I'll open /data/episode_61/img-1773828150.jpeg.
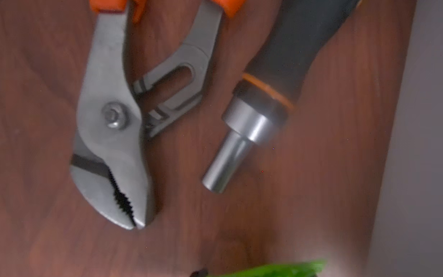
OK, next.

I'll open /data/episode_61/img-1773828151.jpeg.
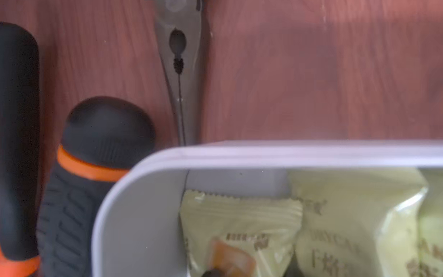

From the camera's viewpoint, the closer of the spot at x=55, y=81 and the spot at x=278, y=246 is the spot at x=278, y=246.
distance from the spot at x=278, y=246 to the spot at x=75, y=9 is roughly 14.2 cm
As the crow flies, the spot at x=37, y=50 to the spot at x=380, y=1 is 15.8 cm.
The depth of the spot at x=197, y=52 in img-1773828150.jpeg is 10.3 cm.
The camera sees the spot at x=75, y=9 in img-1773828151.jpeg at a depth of 13.3 cm.
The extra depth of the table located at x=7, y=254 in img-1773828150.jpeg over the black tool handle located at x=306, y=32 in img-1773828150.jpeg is 5.0 cm.
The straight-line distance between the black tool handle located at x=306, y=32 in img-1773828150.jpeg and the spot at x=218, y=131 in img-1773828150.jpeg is 5.5 cm.
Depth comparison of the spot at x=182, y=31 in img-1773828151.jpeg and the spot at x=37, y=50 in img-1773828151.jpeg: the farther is the spot at x=37, y=50 in img-1773828151.jpeg.
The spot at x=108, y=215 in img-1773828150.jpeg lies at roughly 11.2 cm from the camera.
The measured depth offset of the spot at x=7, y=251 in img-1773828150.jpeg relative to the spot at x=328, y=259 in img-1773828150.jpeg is 2.3 cm.
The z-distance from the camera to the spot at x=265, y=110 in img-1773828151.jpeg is 10.9 cm.
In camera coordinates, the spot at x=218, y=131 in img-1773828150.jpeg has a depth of 11.4 cm.
